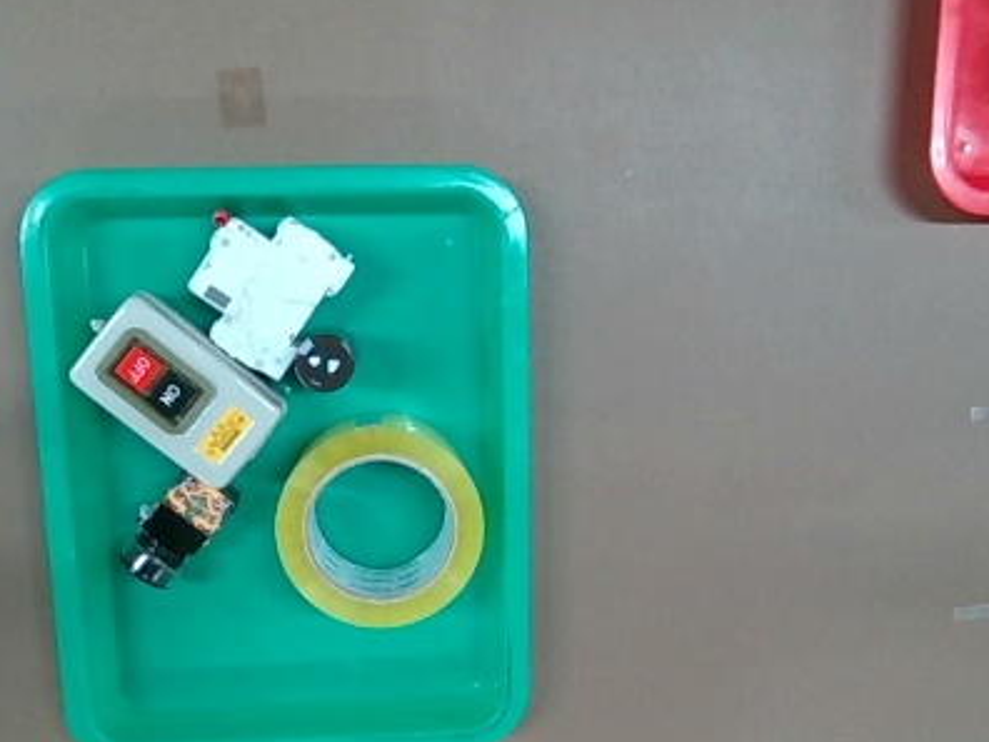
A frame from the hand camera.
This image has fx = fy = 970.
A crop window is centered on the red button seen at (143, 366). To re-center it on the tape, which way should it slide, right or left?
Options: left | right
right
Which piece, left or right, would the red button seen at (143, 366) land in if the picture were sliced top to bottom at a point between the red button seen at (143, 366) and the dark round capacitor?
Options: right | left
left
